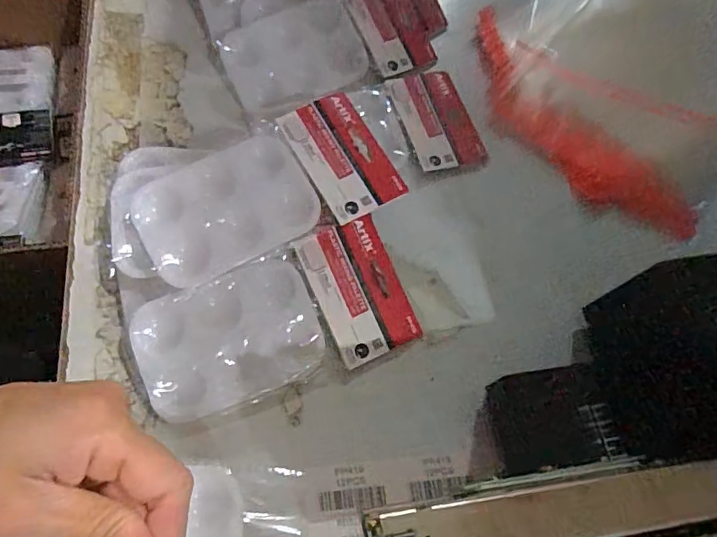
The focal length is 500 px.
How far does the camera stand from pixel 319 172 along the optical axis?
373 millimetres

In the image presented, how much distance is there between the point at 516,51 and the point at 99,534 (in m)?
0.49

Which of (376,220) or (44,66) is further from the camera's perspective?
(44,66)

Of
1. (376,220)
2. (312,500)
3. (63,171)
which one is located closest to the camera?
(312,500)

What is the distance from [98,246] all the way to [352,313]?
0.20 meters

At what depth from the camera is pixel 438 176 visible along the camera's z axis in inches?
16.75

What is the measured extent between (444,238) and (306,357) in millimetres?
145

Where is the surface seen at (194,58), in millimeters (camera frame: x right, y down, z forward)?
(-155, -198, 453)

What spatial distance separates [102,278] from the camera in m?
0.36

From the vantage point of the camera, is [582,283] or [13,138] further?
[13,138]

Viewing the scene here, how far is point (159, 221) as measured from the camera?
1.107 feet

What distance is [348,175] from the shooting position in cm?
37.7

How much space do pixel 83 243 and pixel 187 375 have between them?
0.14 metres

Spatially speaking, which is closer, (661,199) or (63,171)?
(661,199)

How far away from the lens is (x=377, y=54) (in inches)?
17.80

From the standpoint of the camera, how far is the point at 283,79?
440 mm

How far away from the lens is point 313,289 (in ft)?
1.17

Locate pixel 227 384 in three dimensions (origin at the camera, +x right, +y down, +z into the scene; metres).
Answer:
(-0.091, 0.080, 0.339)

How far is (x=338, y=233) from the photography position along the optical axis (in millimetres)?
363

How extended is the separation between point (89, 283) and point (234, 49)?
24.0 centimetres

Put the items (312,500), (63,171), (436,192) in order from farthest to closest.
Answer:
(63,171), (436,192), (312,500)

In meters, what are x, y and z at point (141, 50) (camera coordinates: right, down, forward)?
(-0.208, -0.209, 0.456)

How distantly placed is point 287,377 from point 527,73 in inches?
13.81
